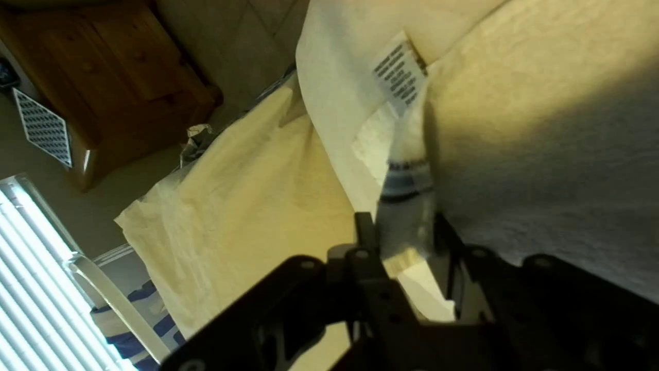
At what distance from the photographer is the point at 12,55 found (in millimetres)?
1341

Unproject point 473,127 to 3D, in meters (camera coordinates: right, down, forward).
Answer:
(0.054, -0.023, 0.143)

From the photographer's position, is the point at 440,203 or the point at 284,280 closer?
the point at 284,280

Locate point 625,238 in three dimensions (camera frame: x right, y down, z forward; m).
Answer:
(0.099, 0.017, 0.127)

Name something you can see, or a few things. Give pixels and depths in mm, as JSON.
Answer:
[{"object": "towel", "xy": [515, 129], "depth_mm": 134}]

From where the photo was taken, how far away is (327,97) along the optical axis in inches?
9.68

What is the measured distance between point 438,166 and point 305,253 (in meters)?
0.217

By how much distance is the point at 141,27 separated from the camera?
173.6 cm

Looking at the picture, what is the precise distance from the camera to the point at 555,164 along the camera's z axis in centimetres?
13.1

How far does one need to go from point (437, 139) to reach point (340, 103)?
9.0 centimetres

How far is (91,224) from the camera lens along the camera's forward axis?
173.3 cm

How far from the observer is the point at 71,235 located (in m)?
1.665

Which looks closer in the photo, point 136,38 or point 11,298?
point 11,298

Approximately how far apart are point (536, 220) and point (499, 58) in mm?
63

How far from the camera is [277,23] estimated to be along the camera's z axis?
1455 millimetres

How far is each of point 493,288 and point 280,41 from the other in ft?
5.047

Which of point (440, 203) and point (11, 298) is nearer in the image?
point (440, 203)

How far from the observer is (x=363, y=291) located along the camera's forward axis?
98 millimetres
